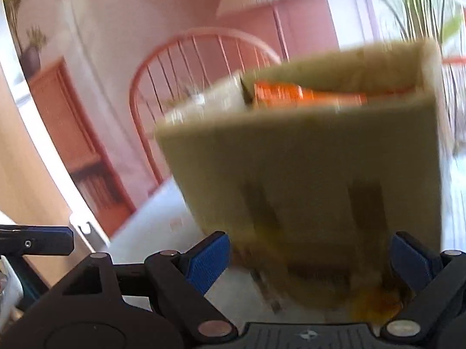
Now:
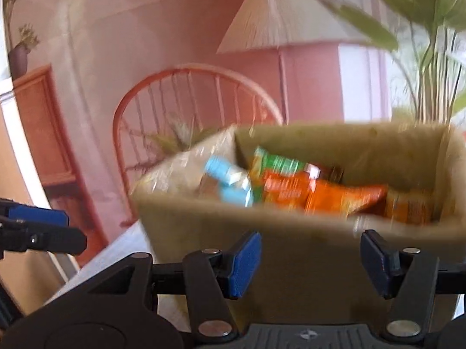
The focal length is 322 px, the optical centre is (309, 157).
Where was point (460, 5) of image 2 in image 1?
out of view
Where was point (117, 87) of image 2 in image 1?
[128, 64]
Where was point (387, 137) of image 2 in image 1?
[374, 57]
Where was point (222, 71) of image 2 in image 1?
[223, 32]
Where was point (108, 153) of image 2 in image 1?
[128, 126]
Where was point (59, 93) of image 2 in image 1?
[74, 81]
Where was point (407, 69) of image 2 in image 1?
[393, 5]
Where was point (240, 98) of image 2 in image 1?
[243, 52]
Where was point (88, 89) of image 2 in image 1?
[102, 72]
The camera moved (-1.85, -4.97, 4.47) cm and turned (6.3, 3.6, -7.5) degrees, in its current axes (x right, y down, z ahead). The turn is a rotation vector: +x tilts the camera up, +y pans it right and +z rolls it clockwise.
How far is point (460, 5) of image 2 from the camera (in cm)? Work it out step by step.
In image 1: out of view, so can't triangulate
Estimated depth ≈ 50.1 cm
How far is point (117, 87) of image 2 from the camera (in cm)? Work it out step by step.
In image 1: (128, 64)
Lens distortion: too large to triangulate
Estimated depth ≈ 56.7 cm
